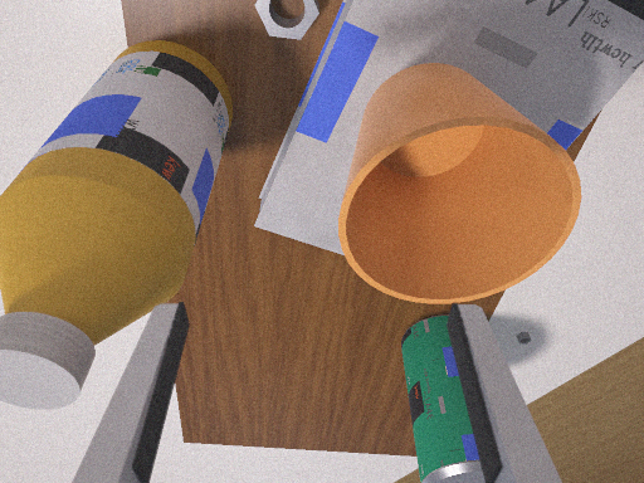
[INFO] depth reading for the bottle: 16 cm
[INFO] forward gripper travel left to point (406, 253): 9 cm
[INFO] the cup depth along approach from the gripper tips: 13 cm
[INFO] claw tip to the can distance: 24 cm
[INFO] fingers to the nut at (287, 24) forward along the gripper's pointing direction: 17 cm
